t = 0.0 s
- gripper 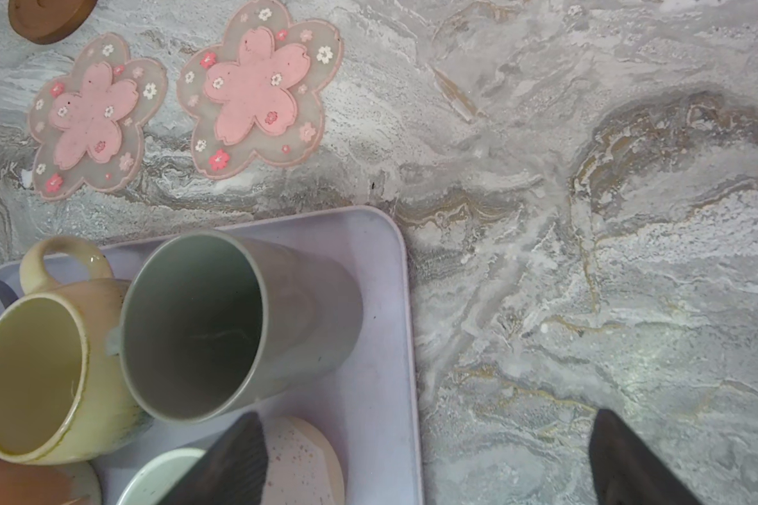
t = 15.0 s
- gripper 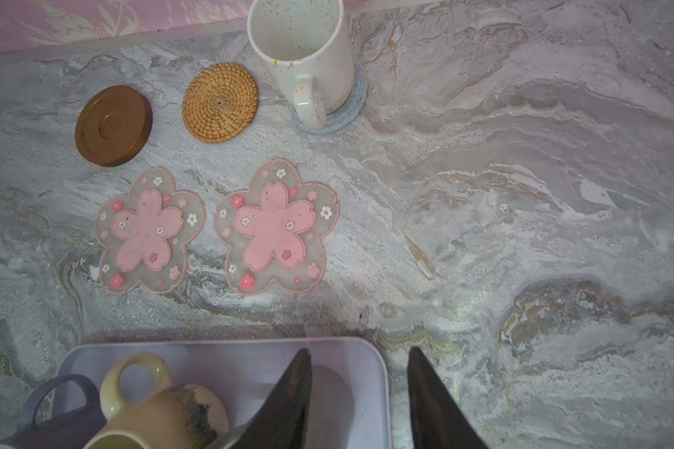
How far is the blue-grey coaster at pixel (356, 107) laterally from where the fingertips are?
0.1 inches right
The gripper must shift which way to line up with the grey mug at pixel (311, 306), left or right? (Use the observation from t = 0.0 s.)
left
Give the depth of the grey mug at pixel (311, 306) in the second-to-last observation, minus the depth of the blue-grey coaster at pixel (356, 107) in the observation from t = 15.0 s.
-3.3 inches
